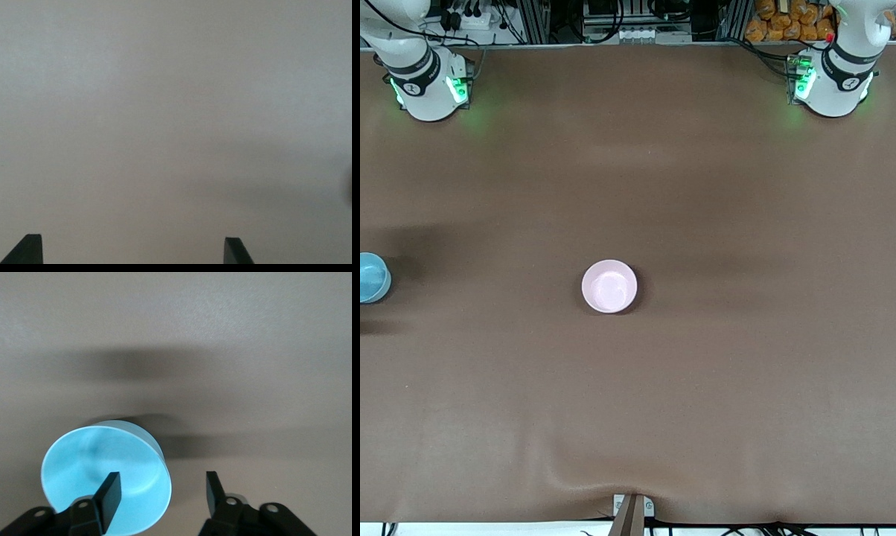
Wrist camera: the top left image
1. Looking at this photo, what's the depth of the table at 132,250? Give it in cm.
about 63.0 cm
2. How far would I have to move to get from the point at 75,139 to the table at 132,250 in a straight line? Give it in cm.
about 25.9 cm
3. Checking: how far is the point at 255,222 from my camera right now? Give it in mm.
about 642 mm
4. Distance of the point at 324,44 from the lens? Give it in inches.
about 24.6 in
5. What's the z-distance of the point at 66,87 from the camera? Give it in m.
about 0.598 m
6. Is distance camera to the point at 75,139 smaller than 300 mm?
no
